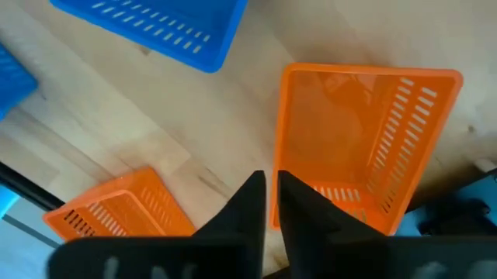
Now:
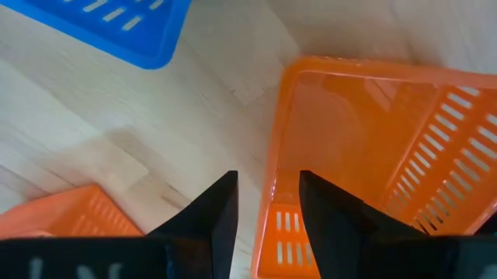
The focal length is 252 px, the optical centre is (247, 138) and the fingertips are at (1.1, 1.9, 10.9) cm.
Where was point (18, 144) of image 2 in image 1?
[99, 137]
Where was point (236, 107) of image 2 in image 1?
[255, 102]
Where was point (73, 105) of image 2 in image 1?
[141, 105]
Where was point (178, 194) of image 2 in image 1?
[211, 174]
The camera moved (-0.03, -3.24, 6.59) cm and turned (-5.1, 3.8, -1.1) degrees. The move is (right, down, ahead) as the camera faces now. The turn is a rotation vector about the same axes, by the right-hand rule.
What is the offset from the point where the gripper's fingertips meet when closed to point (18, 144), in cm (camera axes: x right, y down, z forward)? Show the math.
Match in image 1: (99, 137)
Lens distortion: small
Corrected for the turn = (99, 137) rotated by (5.1, -3.8, 1.1) degrees = (75, 111)
Disparity in x = 75 - 18 = 57 px
Pixels from centre = 75 - 247 = -172 px
Depth = (focal length · move right - pixels from centre · move ahead) / disparity = (252 · (-0.03) - (-172) · 6.59) / 57 = (-7.56 - (-1133.48)) / 57 = 1125.92 / 57 = 19.8 cm
Right of the camera ≈ -18.4 cm
Down from the camera ≈ 0.5 cm
From the fingertips = (right, down, depth) - fingertips = (-18.4, 0.5, 19.8) - (1.1, 1.9, 10.9) = (-19.5, -1.4, 8.9) cm
Would closing now pinch that exact spot? no
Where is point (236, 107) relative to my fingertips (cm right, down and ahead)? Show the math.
Match in image 1: (255, 102)
Lens distortion: small
Corrected for the turn = (255, 102) rotated by (5.1, -3.8, 1.1) degrees = (239, 79)
Disparity in y = 79 - 107 = -28 px
Pixels from centre = 79 - 138 = -59 px
Depth = (focal length · move down - pixels from centre · move ahead) / disparity = (252 · (-3.24) - (-59) · 6.59) / (-28) = (-816.48 - (-388.81)) / (-28) = -427.67 / (-28) = 15.3 cm
Right of the camera = (x - centre x) · depth / focal length = (236 - 247) · 15.3 / 252 = -0.7 cm
Down from the camera = (y - centre y) · depth / focal length = (107 - 138) · 15.3 / 252 = -1.9 cm
From the fingertips = (right, down, depth) - fingertips = (-0.7, -1.9, 15.3) - (1.1, 1.9, 10.9) = (-1.8, -3.8, 4.4) cm
Would closing now pinch that exact spot? no
